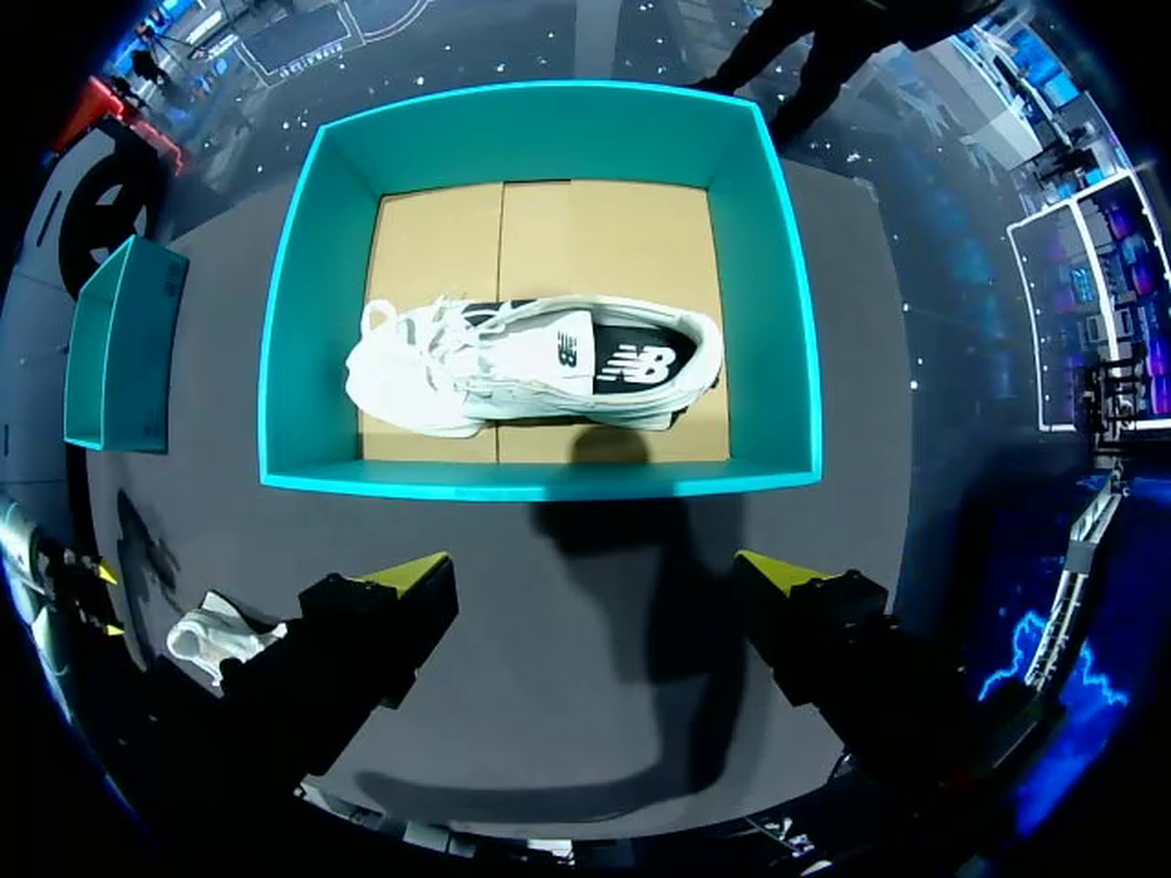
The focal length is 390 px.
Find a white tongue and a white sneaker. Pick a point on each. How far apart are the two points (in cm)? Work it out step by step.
White tongue: at (546, 348), depth ≈ 24.0 cm
White sneaker: at (445, 366), depth ≈ 23.7 cm
Offset across the image ≈ 6.7 cm
Depth offset = 24.0 − 23.7 = 0.3 cm
Distance = √(offset across the image² + depth offset²) = √(6.7² + 0.3²) = 6.7 cm
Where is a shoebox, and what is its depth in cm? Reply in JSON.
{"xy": [522, 191], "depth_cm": 33.9}
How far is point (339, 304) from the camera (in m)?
0.286
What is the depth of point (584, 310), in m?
0.253
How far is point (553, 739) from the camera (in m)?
0.331
